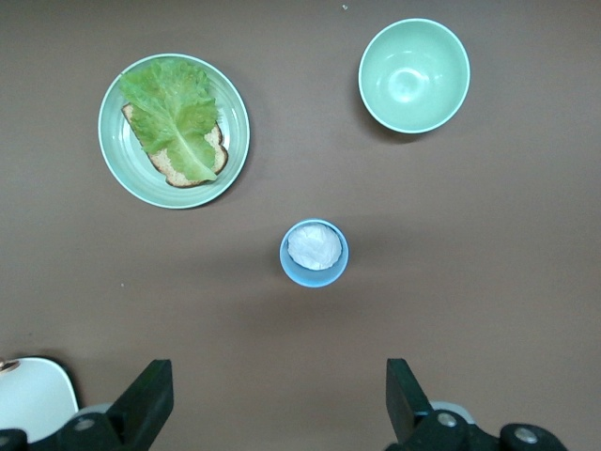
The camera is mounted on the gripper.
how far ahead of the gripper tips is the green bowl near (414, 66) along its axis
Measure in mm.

333

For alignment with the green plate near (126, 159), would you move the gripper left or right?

left

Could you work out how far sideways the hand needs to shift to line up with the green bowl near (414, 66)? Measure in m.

0.155 to the right

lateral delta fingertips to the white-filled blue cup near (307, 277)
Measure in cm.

1.5 to the right

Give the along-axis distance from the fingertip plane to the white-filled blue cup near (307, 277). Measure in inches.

11.2

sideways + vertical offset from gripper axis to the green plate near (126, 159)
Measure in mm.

231 to the left / 128 up

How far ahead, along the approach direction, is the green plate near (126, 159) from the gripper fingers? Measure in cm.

33.9

